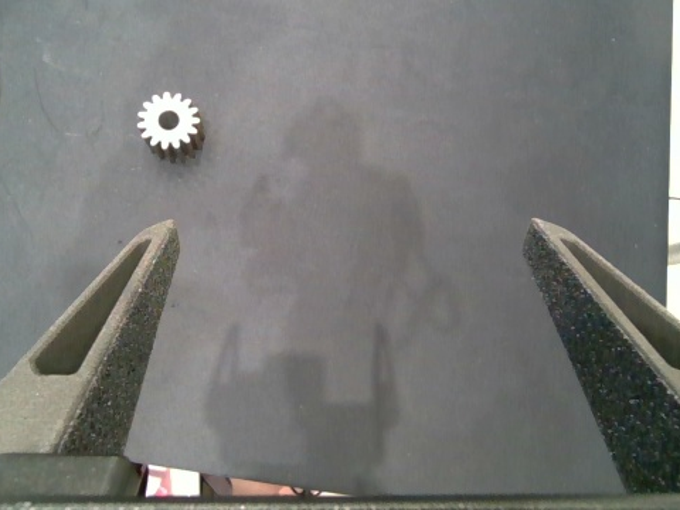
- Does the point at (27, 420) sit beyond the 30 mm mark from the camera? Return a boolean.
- True
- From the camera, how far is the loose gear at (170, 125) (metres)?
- 0.320 m
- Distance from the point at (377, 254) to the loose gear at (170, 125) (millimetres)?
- 176 mm
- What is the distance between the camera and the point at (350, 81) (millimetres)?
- 363 mm
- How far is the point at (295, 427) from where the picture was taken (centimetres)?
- 31.3 cm
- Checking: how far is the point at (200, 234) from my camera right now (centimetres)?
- 32.5 cm
